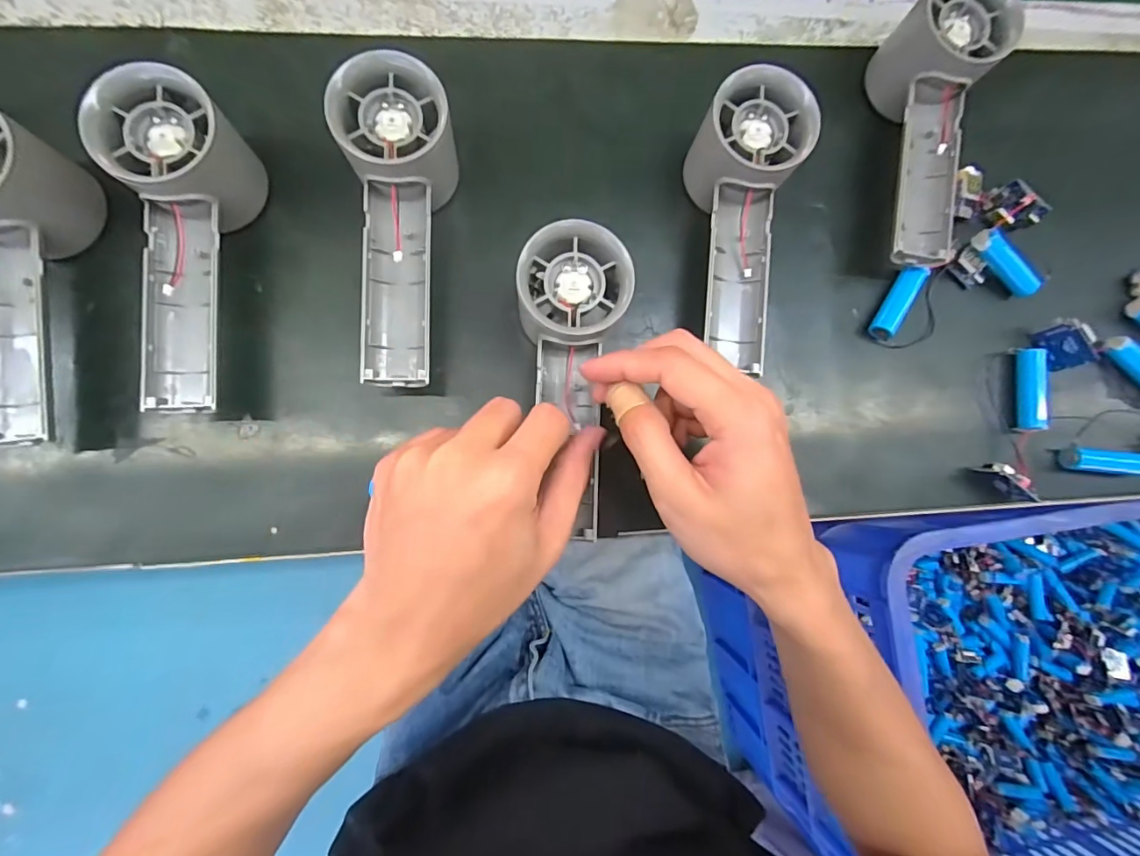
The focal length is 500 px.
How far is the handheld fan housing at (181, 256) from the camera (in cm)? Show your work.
Opposite edges: (134, 61), (212, 411)
Physical size ≈ 18.1 cm
Size in pixels = √((212 - 134)² + (411 - 61)²) = 359 px
Distance from the camera = focal length · physical size / size in pixels = 500 · 18.1 / 359 = 25.2 cm
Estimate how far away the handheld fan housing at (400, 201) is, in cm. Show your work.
Opposite edges: (380, 49), (425, 387)
Physical size ≈ 18.0 cm
Size in pixels = √((425 - 380)² + (387 - 49)²) = 341 px
Distance from the camera = focal length · physical size / size in pixels = 500 · 18.0 / 341 = 26.4 cm
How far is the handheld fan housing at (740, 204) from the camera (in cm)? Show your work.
Opposite edges: (773, 64), (706, 343)
Physical size ≈ 16.2 cm
Size in pixels = √((773 - 706)² + (343 - 64)²) = 287 px
Distance from the camera = focal length · physical size / size in pixels = 500 · 16.2 / 287 = 28.2 cm
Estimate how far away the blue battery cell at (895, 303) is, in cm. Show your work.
Opposite edges: (919, 266), (876, 340)
Physical size ≈ 5.3 cm
Size in pixels = √((919 - 876)² + (340 - 266)²) = 86 px
Distance from the camera = focal length · physical size / size in pixels = 500 · 5.3 / 86 = 30.8 cm
